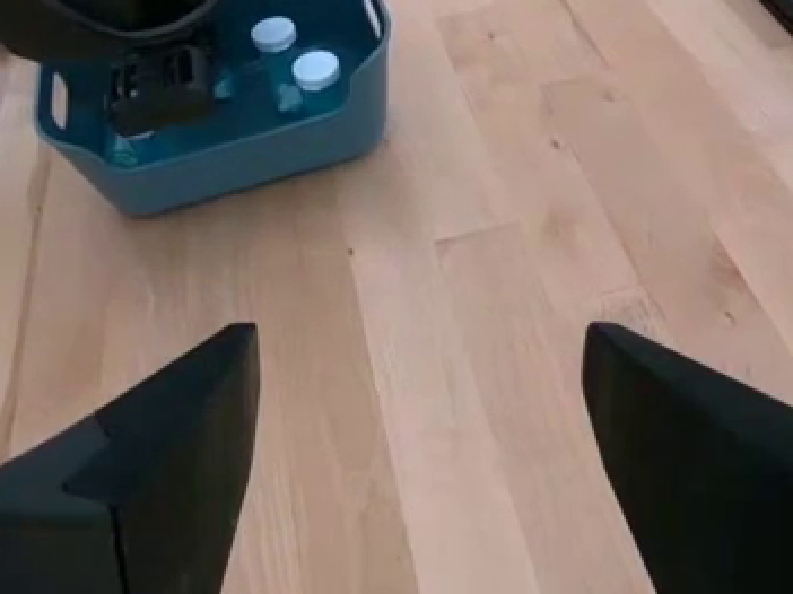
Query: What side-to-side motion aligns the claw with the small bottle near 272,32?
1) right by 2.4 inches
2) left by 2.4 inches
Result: 2)
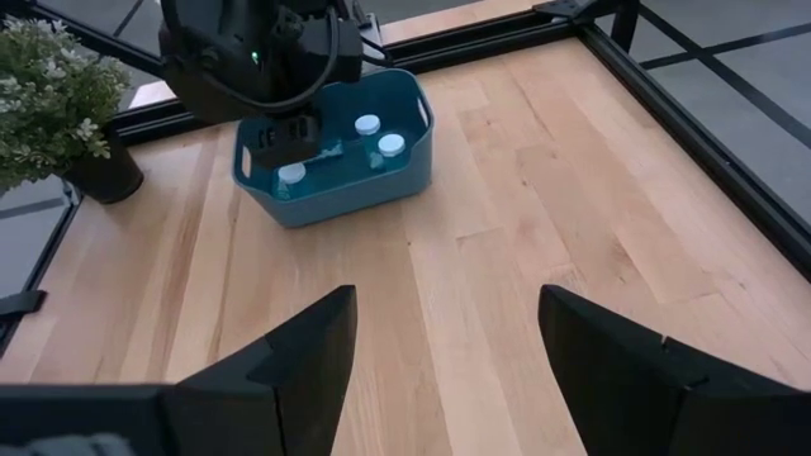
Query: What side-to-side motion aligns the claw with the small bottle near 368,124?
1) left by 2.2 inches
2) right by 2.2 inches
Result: 1)
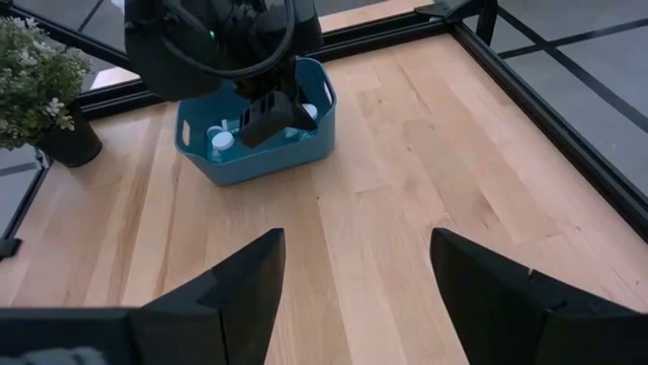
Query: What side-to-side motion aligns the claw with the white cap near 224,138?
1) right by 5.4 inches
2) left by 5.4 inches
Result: 2)
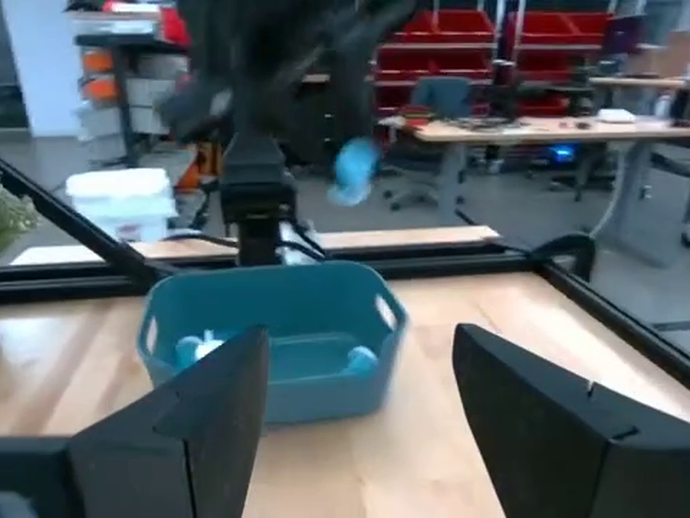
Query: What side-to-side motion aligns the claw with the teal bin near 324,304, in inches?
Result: Left by 0.1 inches.
